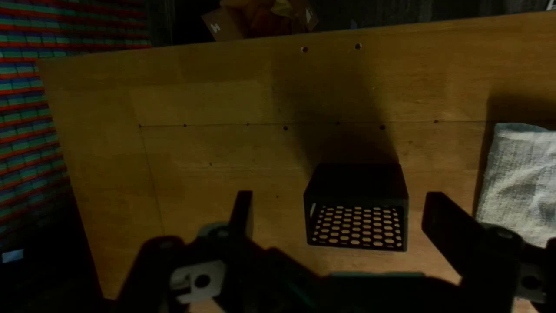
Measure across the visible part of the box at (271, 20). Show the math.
Real span ≈ 44.4 cm
Opposite edges: (203, 20), (318, 20)
Span in pixels = 318 - 203 = 115 px
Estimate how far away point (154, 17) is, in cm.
144.0
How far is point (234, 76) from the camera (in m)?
0.552
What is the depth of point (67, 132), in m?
0.698
